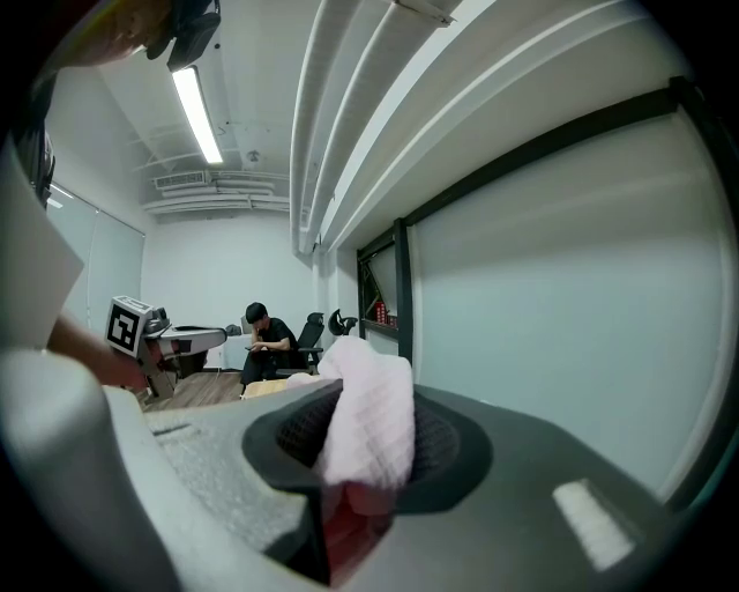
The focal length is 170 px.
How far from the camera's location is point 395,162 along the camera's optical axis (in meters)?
0.857

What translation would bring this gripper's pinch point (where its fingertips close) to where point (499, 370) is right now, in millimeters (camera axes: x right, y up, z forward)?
(637, -307, 597)

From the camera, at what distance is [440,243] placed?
105.3 cm

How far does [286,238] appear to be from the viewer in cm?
288.5

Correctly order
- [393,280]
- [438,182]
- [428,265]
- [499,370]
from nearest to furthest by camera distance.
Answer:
1. [499,370]
2. [438,182]
3. [428,265]
4. [393,280]

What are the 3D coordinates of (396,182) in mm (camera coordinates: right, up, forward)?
(140, 610, 828)

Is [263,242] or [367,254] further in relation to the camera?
[263,242]

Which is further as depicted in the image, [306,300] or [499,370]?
[306,300]

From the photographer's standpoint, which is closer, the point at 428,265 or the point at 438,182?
the point at 438,182

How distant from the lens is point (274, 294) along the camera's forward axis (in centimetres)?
279.8

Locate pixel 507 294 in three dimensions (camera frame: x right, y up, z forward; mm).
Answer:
(627, 12, 681)

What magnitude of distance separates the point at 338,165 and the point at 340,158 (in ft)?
0.202

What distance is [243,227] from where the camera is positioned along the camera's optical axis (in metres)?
2.585

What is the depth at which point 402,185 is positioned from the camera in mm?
857

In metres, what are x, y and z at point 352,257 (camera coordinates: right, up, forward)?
(-0.223, 0.501, 2.170)

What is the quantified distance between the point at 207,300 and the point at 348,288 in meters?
2.524

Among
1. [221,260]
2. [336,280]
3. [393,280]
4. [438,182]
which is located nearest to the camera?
[438,182]

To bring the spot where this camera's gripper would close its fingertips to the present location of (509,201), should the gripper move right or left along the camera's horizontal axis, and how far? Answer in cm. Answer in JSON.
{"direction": "right", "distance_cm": 64.6}

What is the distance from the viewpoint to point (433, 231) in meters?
1.102

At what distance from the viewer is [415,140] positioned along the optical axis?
0.676m

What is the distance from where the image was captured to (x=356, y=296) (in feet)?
7.171

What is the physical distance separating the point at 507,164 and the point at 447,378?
1.219 meters

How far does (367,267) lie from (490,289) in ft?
5.203

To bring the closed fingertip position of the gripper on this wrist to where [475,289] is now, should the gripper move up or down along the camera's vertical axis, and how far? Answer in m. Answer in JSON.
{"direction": "up", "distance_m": 0.091}

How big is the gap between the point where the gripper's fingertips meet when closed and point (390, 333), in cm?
145.8

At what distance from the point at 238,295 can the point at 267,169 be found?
2151 millimetres

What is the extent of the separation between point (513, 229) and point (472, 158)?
371 millimetres
